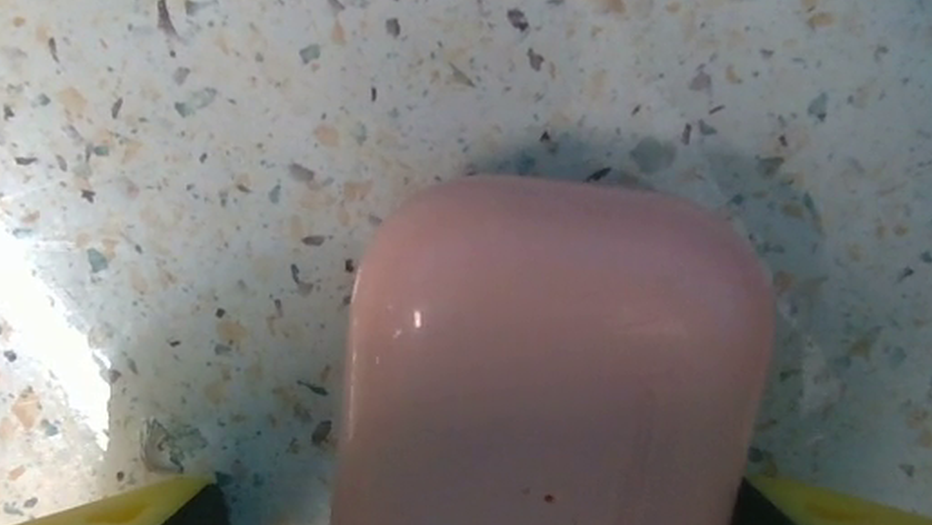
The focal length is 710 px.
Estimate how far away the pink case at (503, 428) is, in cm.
7.2
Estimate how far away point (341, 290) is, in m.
0.087
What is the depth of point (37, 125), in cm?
8.2
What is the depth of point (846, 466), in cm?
9.4
